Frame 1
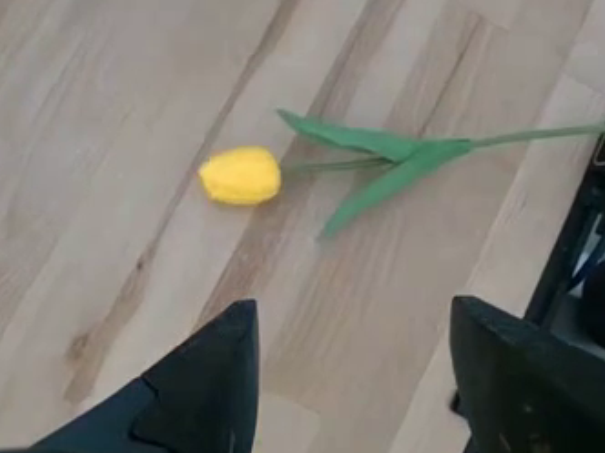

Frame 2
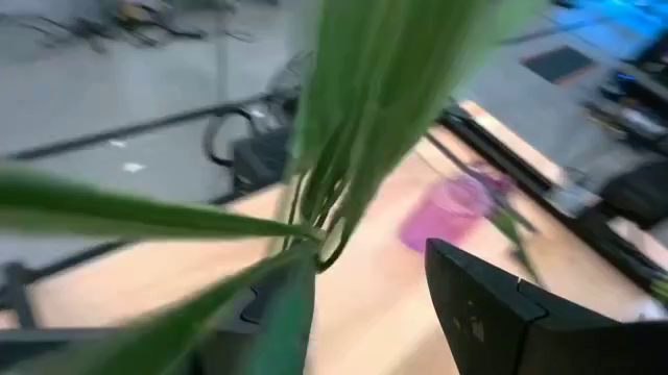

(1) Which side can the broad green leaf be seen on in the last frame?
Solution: left
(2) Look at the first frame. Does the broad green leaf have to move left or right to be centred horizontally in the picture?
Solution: left
